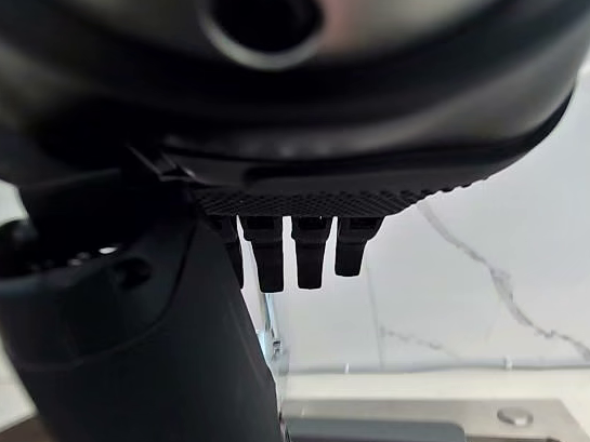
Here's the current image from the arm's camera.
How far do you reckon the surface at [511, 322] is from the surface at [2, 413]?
88.0 cm
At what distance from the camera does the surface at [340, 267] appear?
16.7 cm
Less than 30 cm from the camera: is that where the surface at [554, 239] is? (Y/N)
N
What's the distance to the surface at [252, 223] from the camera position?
12.1 cm
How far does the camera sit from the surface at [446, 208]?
43.8 cm
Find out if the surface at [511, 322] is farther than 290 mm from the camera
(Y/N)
Y
